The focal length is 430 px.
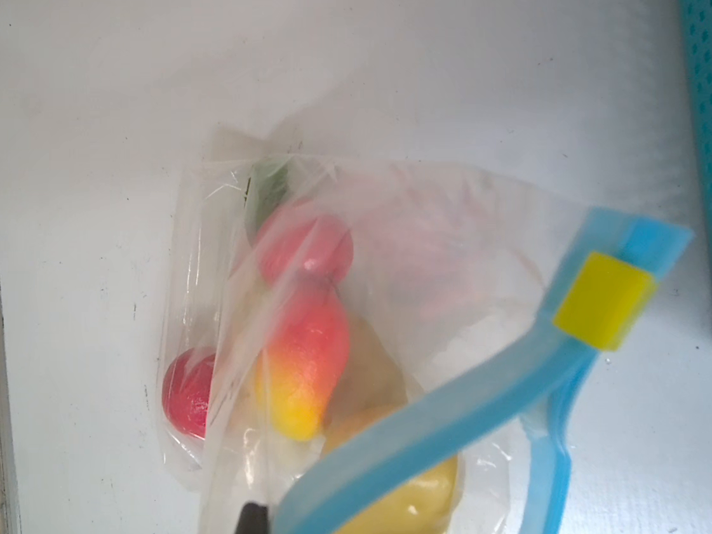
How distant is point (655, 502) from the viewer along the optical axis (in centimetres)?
29.2

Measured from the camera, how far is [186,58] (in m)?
0.339

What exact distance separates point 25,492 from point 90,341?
0.150 m

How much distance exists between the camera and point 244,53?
0.334 metres

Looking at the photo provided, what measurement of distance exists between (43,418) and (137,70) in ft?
0.994

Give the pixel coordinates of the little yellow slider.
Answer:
(603,301)

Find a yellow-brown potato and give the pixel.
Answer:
(395, 519)

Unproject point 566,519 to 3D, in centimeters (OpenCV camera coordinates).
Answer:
(12.8, 15.0, 29.4)

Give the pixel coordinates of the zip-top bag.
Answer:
(422, 221)

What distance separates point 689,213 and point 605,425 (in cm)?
12.9

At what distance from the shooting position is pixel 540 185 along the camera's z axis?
30.9 cm

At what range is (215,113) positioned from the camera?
0.333 metres

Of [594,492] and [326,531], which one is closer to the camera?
[326,531]

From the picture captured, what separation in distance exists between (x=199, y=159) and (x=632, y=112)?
0.968 feet

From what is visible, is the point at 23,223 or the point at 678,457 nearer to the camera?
the point at 678,457

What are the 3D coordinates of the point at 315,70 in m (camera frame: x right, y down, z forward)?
(-0.034, -0.139, 0.328)

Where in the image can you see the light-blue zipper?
(422,433)

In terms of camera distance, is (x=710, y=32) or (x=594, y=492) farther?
(x=594, y=492)

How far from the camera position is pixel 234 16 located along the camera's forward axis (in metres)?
0.338

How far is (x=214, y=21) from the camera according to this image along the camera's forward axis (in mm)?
339

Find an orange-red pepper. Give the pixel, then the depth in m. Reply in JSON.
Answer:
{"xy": [306, 360], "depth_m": 0.223}

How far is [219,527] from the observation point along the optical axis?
0.305 meters
